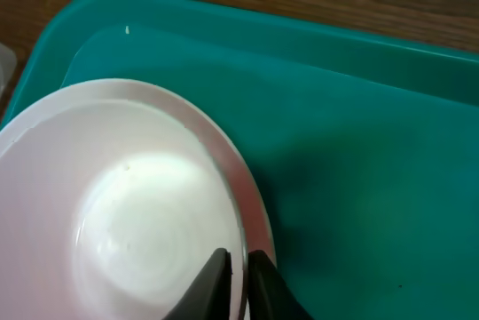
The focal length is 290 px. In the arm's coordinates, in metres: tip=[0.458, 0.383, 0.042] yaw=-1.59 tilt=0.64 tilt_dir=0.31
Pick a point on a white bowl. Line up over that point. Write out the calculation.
White bowl: at (127, 213)
Where the gripper would land: (259, 248)
Offset right in the picture ~ -0.061 m
Offset up in the picture ~ 0.015 m
Picture right, in the arm's axes = (cos(yaw), sin(yaw)) = (cos(-1.59), sin(-1.59)) = (-0.019, -1.000)
Picture up, in the arm's axes = (-sin(yaw), cos(yaw)) = (1.000, -0.019)
Move = offset right * picture right + offset up * picture up = -0.061 * (-0.019, -1.000) + 0.015 * (1.000, -0.019) = (0.016, 0.061) m
Goal = tip + move = (0.458, 0.383) + (0.016, 0.061) = (0.474, 0.444) m
Length of the move = sqrt(0.016**2 + 0.061**2) = 0.063 m
Lined up to begin with (within 0.02 m)? 0.063 >= 0.02, so no
